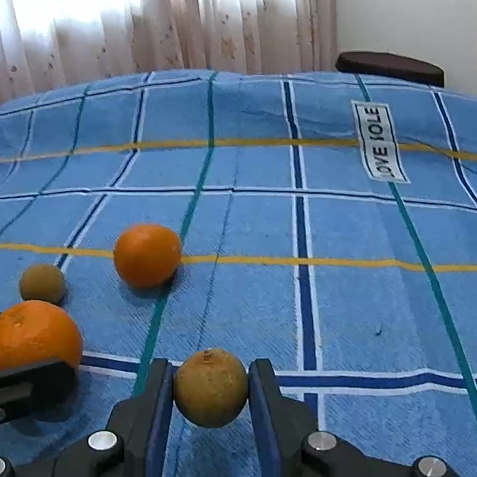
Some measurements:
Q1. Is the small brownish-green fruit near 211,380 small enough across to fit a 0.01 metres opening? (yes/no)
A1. No.

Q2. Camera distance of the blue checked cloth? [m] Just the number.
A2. 0.159

